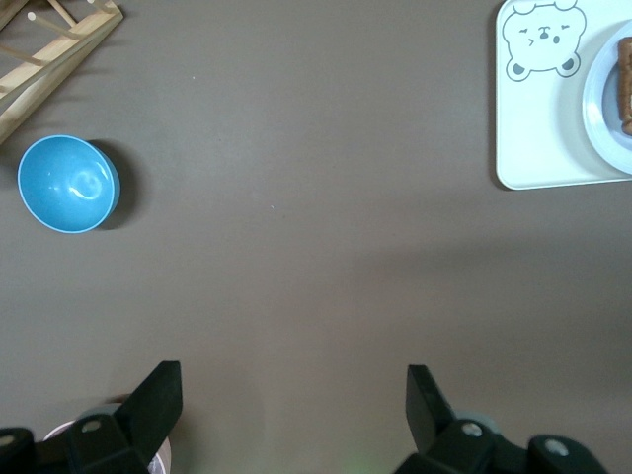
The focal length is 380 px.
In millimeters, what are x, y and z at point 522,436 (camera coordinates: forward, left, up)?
(652, -350, -337)

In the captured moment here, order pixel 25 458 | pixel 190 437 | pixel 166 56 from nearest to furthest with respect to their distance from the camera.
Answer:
pixel 25 458 → pixel 166 56 → pixel 190 437

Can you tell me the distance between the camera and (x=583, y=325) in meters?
0.61

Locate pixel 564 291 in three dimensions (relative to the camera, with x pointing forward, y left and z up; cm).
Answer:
(60.4, -39.0, -8.0)

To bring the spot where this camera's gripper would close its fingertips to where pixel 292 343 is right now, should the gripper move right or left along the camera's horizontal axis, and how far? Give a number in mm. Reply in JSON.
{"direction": "left", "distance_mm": 33}

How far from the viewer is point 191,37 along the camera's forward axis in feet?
1.78

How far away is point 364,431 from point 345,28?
0.64 metres

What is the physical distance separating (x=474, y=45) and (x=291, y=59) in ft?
0.86

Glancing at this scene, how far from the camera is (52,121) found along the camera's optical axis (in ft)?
1.85

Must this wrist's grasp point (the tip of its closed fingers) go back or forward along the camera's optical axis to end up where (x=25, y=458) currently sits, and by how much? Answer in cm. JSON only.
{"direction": "back", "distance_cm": 6.6}

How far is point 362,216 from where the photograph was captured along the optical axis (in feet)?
1.92

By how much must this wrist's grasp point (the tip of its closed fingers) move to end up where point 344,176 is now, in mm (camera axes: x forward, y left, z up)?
(411, -48, 160)

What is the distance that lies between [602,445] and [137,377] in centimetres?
80.1

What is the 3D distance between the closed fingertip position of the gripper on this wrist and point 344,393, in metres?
0.52

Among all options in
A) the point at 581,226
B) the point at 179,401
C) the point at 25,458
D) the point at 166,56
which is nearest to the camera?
the point at 25,458

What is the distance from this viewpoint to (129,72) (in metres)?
0.55

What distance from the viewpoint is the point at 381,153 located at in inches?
22.40

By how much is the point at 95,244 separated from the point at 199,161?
215 mm

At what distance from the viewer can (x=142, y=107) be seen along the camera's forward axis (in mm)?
560

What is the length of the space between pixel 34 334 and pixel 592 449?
964 millimetres

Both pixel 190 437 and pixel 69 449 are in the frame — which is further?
pixel 190 437

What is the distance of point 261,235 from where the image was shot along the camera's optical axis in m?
0.59

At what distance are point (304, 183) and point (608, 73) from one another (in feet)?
1.47

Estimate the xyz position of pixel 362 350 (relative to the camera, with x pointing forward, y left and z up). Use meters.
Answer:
(0.626, -0.072, -0.178)

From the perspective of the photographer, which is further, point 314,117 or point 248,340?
point 248,340

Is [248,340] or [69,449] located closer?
[69,449]

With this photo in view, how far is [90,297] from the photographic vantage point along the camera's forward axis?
2.015 feet
